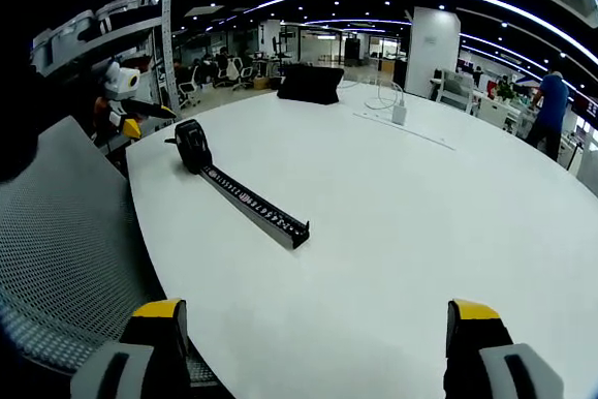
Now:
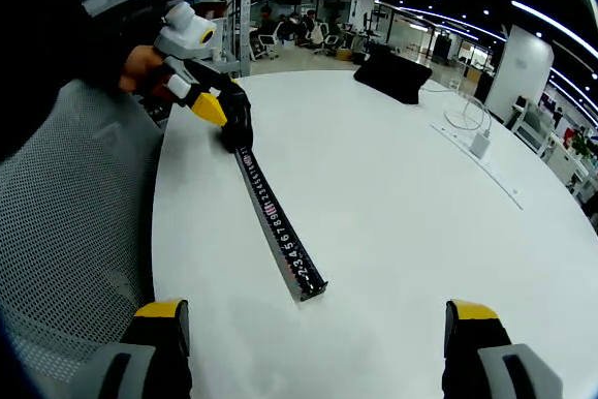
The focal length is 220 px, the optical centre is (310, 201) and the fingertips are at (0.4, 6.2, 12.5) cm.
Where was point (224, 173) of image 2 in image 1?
[195, 190]
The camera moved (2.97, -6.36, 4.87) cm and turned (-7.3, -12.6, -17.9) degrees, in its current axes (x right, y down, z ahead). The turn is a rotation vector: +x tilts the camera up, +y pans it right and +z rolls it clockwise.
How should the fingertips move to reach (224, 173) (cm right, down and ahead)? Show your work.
In image 1: (195, 190)
Lens distortion: too large to triangulate
Depth by eye: about 28.4 cm
Right of the camera: about -11.7 cm
Down from the camera: about -3.9 cm
Offset = (right, down, depth) - fingertips = (-11.7, -3.9, 28.4) - (0.4, 6.2, 12.5) = (-12.1, -10.1, 15.9) cm
Between the fingers? no
